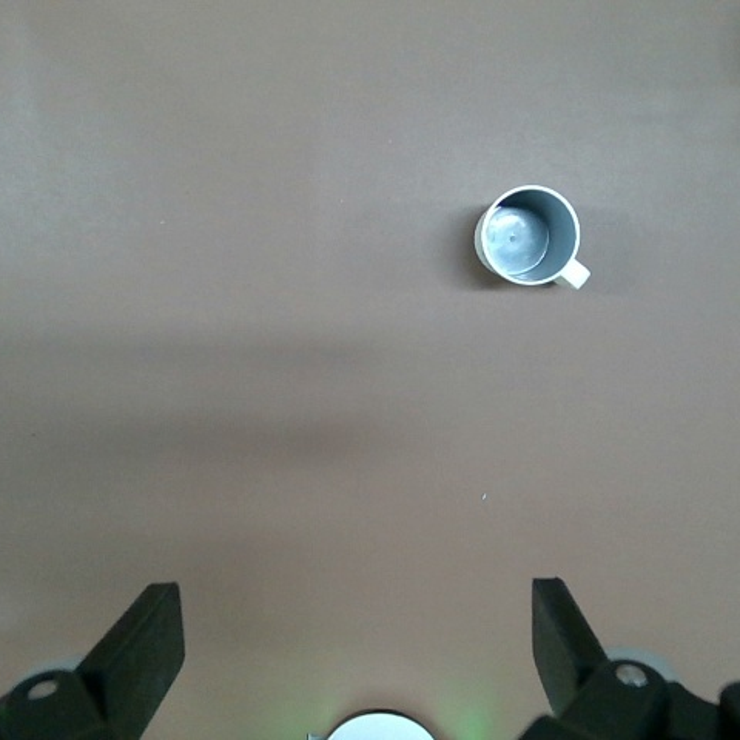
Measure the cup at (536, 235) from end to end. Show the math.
Real size ≈ 9.4 cm
Opposite edges: (475, 230), (578, 239)
Apparent size = √((578 - 475)² + (239 - 230)²) = 103 px
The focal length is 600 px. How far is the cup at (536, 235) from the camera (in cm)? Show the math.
Distance = focal length · real size / apparent size = 600 · 9.4 / 103 = 54.8 cm
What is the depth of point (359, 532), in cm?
66.0
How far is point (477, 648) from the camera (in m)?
0.69
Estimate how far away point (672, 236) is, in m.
0.59
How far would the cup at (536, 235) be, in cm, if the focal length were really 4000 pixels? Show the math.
Distance = focal length · real size / apparent size = 4000 · 9.4 / 103 = 365.0 cm
